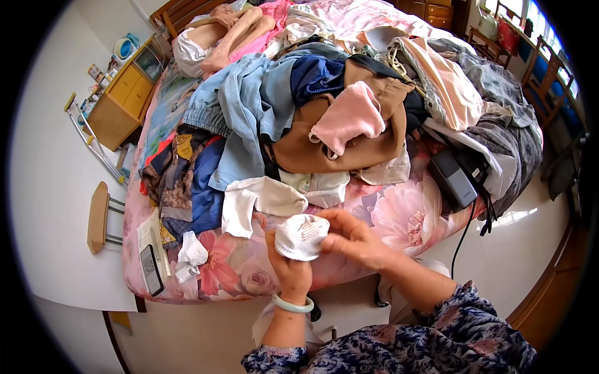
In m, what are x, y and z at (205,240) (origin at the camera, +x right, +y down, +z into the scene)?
(-0.244, 0.148, 0.424)

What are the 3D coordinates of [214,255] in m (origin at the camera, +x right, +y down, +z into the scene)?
(-0.205, 0.176, 0.395)

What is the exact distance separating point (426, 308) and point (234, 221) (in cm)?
43.7

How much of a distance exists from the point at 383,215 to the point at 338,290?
566mm

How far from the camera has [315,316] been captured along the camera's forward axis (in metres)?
0.69

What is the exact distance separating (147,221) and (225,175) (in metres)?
0.42

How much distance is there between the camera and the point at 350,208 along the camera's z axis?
1.188ft

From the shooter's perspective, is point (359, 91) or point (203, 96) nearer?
point (359, 91)

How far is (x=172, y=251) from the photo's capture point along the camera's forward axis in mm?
442

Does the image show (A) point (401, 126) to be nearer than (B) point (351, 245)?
No

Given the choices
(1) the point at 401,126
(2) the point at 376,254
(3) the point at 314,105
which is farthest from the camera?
(3) the point at 314,105

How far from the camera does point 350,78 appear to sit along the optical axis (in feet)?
1.06

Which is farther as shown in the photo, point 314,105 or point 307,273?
point 314,105

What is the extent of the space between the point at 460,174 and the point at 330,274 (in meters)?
0.34

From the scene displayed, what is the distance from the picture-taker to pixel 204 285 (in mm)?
374

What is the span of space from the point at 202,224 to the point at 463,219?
0.61 metres

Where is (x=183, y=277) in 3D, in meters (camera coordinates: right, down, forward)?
(-0.297, 0.240, 0.368)

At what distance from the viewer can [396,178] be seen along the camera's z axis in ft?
1.18

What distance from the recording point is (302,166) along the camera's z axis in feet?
1.26

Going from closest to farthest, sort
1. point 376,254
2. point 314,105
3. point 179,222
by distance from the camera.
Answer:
1. point 376,254
2. point 314,105
3. point 179,222

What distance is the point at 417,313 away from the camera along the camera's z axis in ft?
0.82

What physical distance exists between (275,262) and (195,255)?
0.23 metres

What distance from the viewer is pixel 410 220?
12.78 inches
